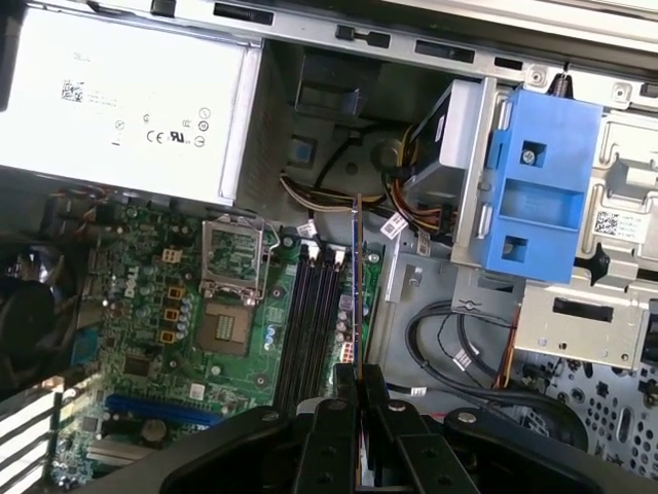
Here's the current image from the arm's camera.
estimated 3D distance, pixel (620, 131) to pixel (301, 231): 22.6 centimeters.
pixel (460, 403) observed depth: 35.0 centimeters.
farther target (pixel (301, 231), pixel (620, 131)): Pixel (301, 231).
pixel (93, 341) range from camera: 33.6 centimeters.
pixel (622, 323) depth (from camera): 19.1 centimeters.
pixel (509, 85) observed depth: 18.7 centimeters.
